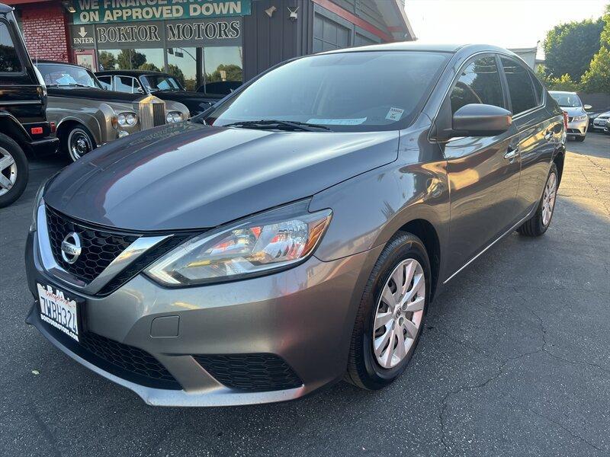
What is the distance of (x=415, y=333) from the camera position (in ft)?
7.77

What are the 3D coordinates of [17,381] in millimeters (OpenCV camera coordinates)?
(-1378, 734, 2262)

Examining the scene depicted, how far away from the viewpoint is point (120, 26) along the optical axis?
41.7 ft

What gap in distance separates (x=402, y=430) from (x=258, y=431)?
24.0 inches

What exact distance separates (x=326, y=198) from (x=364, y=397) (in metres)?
1.02

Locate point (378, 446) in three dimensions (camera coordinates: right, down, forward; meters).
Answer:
(0.30, 0.89, 1.92)

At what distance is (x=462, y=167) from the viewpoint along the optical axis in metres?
2.57

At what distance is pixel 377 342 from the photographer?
2102 millimetres

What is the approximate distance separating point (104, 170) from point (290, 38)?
9416 mm

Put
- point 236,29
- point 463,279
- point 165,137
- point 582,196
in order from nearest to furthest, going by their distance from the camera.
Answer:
point 165,137 → point 463,279 → point 582,196 → point 236,29

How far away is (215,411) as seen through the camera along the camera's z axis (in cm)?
210

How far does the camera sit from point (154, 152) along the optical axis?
90.0 inches

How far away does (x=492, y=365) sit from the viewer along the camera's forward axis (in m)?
2.52

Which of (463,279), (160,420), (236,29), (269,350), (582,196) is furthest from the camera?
(236,29)

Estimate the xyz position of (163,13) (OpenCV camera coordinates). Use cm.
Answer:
(-357, -544, 1191)

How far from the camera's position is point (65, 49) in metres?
13.5

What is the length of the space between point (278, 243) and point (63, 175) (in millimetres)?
1316

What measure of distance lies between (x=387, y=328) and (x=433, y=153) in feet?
2.95

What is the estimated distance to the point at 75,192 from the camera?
2031 mm

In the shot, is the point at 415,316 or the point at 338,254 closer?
the point at 338,254

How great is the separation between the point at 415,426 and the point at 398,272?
0.67 m

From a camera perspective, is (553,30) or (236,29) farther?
(553,30)

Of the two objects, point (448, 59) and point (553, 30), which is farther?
point (553, 30)
